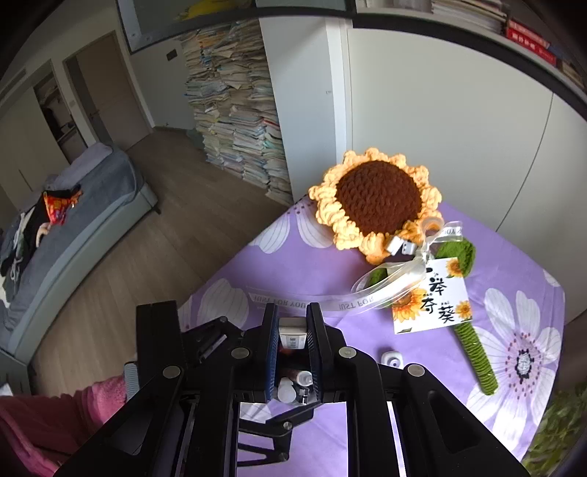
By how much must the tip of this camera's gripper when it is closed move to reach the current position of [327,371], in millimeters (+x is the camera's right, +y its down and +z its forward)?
(12, 6, -58)

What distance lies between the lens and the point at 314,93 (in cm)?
52.4

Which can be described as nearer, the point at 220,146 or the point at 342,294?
the point at 342,294

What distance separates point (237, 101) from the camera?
0.903 m

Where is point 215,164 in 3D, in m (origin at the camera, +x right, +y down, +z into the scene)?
(-0.563, -0.640, 1.531)

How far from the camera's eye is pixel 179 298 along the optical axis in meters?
0.927

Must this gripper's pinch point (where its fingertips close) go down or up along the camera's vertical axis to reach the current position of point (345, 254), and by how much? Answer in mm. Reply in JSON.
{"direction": "up", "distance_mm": 31}

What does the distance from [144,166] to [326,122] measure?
2213 mm

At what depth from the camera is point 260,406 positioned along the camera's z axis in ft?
0.712

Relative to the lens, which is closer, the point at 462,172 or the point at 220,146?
the point at 462,172

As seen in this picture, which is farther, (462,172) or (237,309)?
(462,172)

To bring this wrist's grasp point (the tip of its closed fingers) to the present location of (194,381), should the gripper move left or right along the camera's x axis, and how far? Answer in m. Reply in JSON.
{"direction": "left", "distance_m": 0.034}

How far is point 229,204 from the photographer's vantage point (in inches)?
49.06

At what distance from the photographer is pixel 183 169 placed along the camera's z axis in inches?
64.05

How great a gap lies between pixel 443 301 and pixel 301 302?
0.610 ft

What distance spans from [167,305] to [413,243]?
0.270m

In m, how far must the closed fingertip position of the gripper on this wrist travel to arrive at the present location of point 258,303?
0.177

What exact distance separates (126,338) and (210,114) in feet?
4.325

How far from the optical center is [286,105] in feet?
2.050

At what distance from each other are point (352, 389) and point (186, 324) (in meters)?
0.292

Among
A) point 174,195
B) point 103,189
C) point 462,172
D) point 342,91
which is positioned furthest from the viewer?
point 174,195

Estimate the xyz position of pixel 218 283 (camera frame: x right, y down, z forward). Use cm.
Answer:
(-11.0, 4.8, 32.4)

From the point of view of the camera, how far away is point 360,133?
0.598 m

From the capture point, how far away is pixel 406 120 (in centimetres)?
46.5

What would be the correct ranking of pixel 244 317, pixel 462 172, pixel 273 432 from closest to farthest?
1. pixel 273 432
2. pixel 244 317
3. pixel 462 172

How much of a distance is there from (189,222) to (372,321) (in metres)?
1.211

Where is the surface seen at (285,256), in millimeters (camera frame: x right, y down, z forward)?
(-9, 8, 339)
